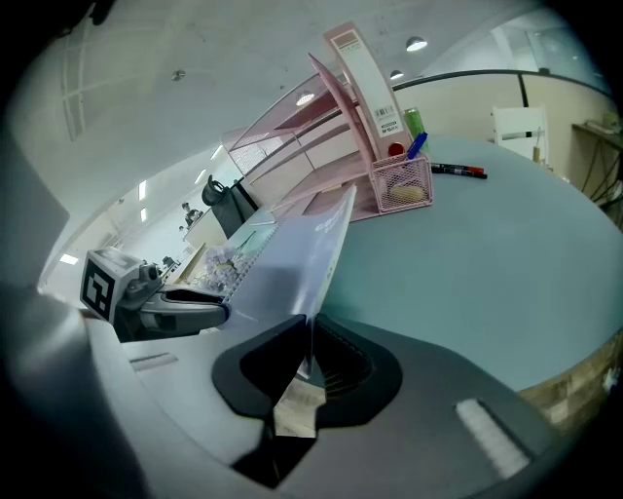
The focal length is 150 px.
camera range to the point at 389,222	22.3cm.
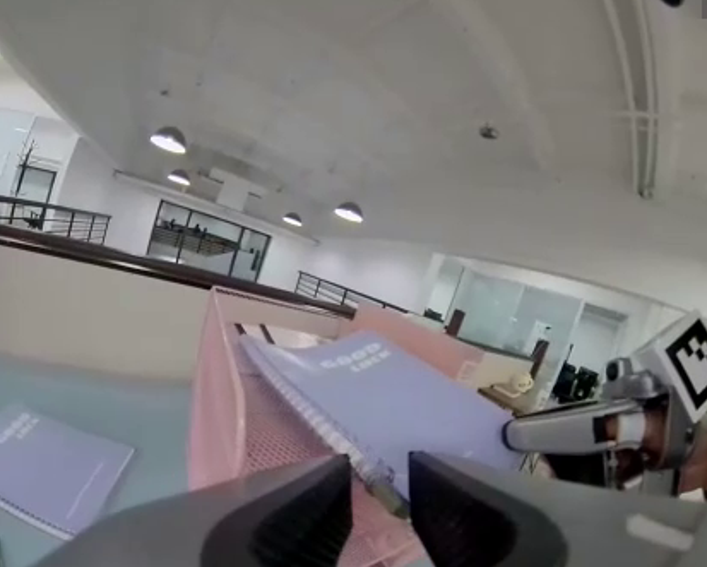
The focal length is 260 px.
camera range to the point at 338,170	531.1cm.
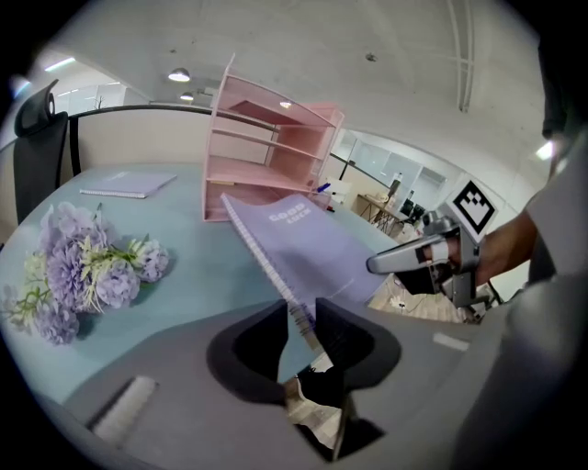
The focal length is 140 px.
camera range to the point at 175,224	19.5cm.
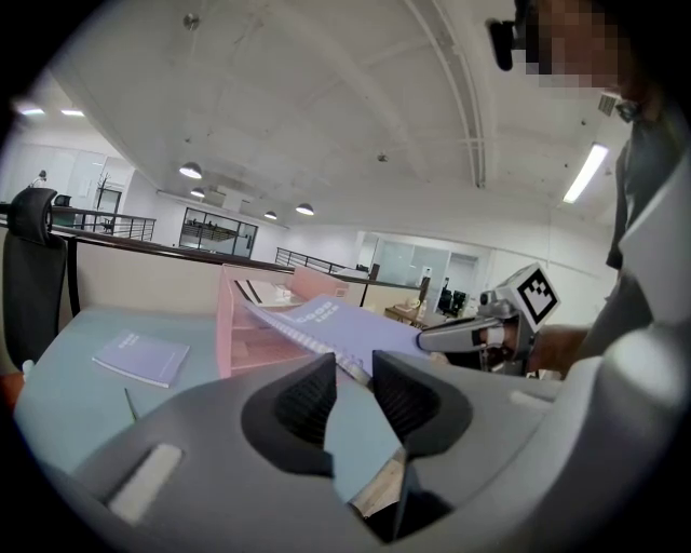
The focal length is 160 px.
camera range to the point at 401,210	379.1cm.
